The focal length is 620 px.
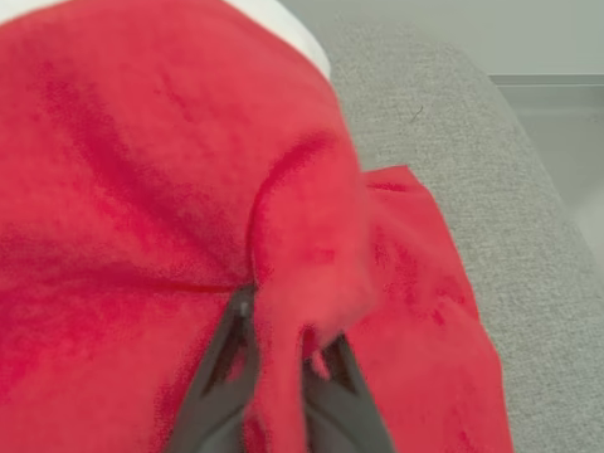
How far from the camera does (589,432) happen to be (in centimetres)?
26.3

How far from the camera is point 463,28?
69.5 cm

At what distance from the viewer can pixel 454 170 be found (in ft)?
1.02

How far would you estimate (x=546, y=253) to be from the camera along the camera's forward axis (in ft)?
0.91

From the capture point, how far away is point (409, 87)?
0.34 meters

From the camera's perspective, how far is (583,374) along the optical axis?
0.27 metres
